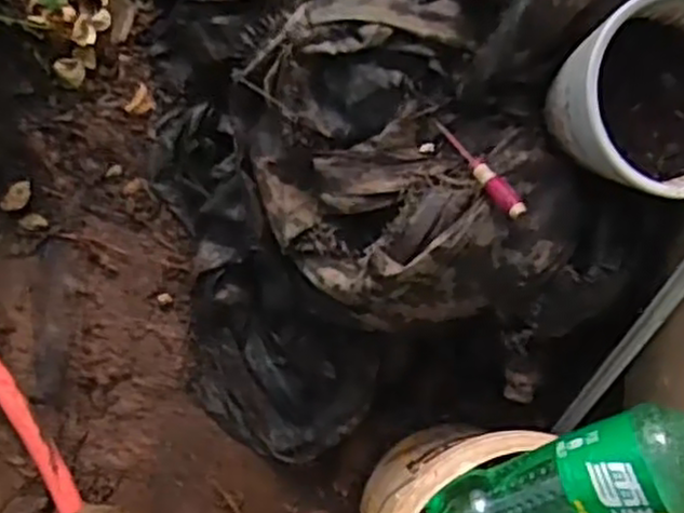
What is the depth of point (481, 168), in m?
0.831
